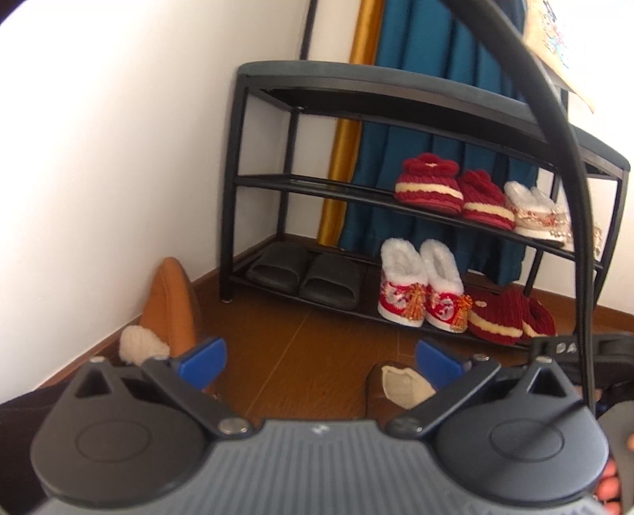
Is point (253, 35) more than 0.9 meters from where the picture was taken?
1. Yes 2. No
2. No
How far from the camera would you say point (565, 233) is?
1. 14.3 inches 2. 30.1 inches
1. 14.3 inches
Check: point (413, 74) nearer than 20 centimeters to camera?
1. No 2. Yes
1. No
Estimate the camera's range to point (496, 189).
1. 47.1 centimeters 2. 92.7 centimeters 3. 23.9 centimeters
1. 47.1 centimeters
